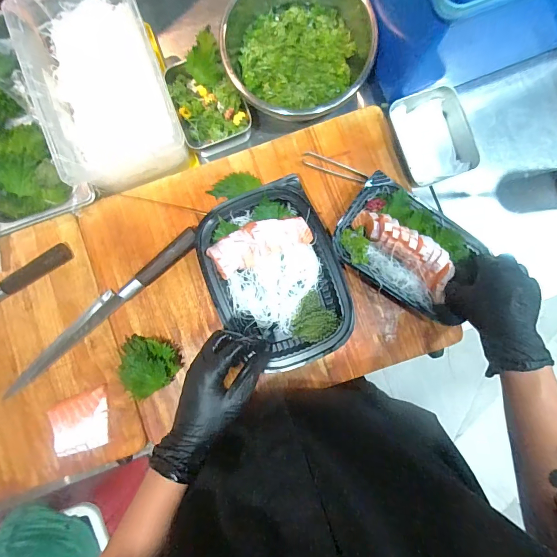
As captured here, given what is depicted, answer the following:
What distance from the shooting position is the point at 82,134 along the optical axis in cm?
51.0

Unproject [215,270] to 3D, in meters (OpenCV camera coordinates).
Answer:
(-0.091, -0.011, 0.499)

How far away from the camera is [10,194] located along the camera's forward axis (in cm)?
54.1

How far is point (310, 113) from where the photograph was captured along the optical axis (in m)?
0.53

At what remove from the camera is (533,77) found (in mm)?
560

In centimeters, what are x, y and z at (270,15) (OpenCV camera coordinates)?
(-1.3, -39.9, 52.5)

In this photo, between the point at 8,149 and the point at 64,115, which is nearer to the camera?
the point at 64,115

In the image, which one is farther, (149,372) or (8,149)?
(8,149)

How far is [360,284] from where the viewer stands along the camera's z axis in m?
0.51

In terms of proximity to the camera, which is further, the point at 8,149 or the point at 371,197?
the point at 8,149

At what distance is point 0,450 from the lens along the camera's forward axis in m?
0.53

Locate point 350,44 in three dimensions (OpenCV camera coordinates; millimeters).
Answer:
(109, -355, 525)

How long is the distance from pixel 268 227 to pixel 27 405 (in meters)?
0.45

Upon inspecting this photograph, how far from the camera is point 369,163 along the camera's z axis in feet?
1.70

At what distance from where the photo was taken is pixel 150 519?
1.133 feet

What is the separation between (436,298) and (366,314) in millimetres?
100

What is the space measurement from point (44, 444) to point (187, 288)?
1.040 feet

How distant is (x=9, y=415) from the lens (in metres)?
0.53

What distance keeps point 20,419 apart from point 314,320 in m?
0.47

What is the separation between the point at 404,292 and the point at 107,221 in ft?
1.49

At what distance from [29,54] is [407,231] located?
0.55 meters
